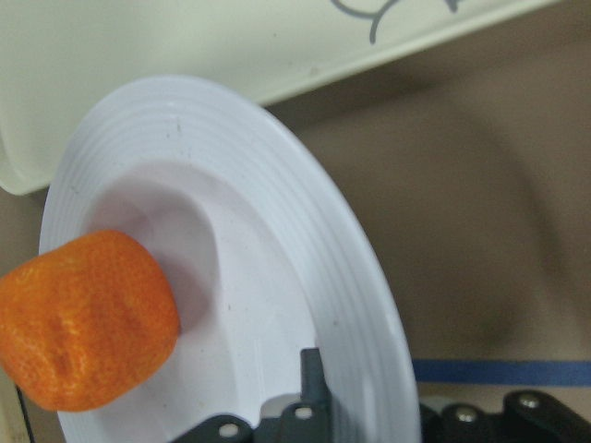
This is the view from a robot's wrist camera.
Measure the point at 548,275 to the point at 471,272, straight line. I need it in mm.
The straight-line distance between the point at 548,275 and the point at 471,272 is 26 mm.

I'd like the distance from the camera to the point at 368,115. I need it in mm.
The point at 368,115 lies at roughly 175 mm from the camera.

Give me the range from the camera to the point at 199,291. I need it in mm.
In camera coordinates, the point at 199,291 has a depth of 183 mm.

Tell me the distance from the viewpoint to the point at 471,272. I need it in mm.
From the lens, the point at 471,272 is about 166 mm away.

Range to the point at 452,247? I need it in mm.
The scene depth at the point at 452,247 is 168 mm.

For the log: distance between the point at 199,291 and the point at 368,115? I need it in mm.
As the crow flies, the point at 199,291 to the point at 368,115 is 102 mm.

